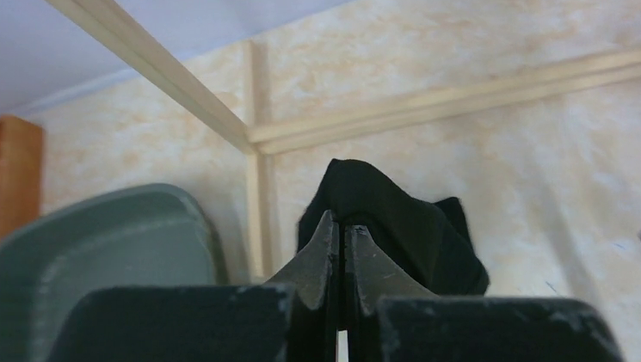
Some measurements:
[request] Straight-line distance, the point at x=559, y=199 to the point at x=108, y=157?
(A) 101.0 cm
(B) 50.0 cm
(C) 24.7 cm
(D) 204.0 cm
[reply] (B)
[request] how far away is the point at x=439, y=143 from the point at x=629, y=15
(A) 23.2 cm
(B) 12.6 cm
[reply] (A)
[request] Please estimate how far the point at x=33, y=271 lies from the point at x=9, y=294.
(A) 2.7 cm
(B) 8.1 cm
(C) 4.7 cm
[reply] (A)
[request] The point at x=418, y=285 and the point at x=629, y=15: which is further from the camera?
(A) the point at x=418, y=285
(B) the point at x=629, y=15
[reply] (B)
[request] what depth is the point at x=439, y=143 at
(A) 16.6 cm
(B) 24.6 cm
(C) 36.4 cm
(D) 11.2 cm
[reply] (C)
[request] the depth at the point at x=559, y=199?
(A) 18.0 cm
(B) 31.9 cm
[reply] (B)
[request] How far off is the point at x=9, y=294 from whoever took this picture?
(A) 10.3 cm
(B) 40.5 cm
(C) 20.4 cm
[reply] (B)
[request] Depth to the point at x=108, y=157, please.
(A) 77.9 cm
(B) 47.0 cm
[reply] (B)
